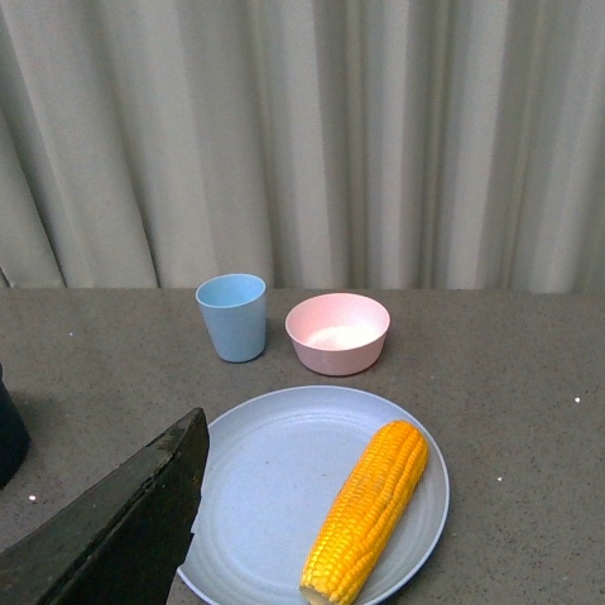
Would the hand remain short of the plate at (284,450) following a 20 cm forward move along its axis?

yes

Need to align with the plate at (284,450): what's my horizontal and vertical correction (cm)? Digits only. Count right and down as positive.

[-8.1, 27.4]

